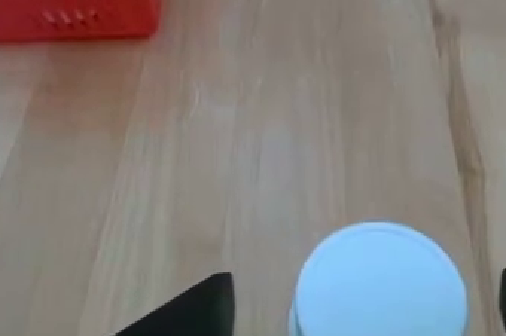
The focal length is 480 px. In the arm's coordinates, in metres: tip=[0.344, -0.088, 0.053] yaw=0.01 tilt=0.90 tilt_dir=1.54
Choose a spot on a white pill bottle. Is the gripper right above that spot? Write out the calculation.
White pill bottle: at (378, 318)
Going straight down, the gripper lands at: (363, 285)
Gap right in the image ≈ 0.002 m
Gap up in the image ≈ -0.011 m
Image right, in the arm's axes = (cos(yaw), sin(yaw)) = (cos(0.01), sin(0.01)) = (1.000, 0.010)
Image up, in the arm's axes = (-sin(yaw), cos(yaw)) = (-0.010, 1.000)
Move = gap right × image right + gap up × image up = 0.002 × (1.000, 0.010) + (-0.011) × (-0.010, 1.000) = (0.002, -0.011) m
Target = tip + move = (0.344, -0.088) + (0.002, -0.011) = (0.346, -0.099) m
Length of the move = √(0.002² + (-0.011)²) = 0.011 m
Lined up (within 0.02 m)? 0.011 < 0.02, so yes
